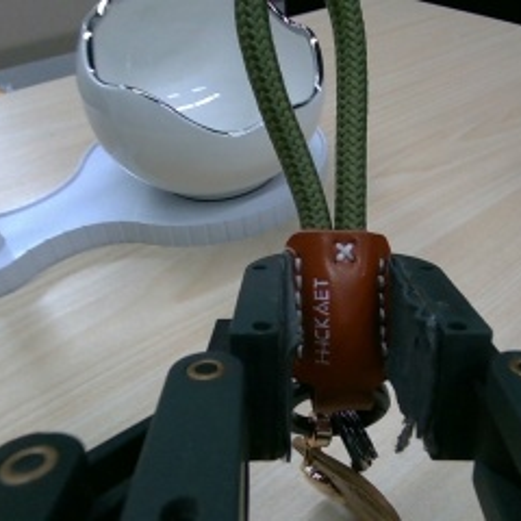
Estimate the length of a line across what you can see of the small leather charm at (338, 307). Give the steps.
True span ≈ 3.5 cm
Edges: (338, 231), (338, 409)
Span in pixels = 409 - 231 = 178 px
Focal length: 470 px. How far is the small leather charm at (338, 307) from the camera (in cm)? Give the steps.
Depth = focal length · true span / span in pixels = 470 · 3.5 / 178 = 9.2 cm
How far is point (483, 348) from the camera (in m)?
0.068
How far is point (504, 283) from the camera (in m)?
0.253
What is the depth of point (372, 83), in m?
0.460
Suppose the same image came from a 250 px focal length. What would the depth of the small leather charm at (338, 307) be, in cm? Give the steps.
Depth = focal length · true span / span in pixels = 250 · 3.5 / 178 = 4.9 cm
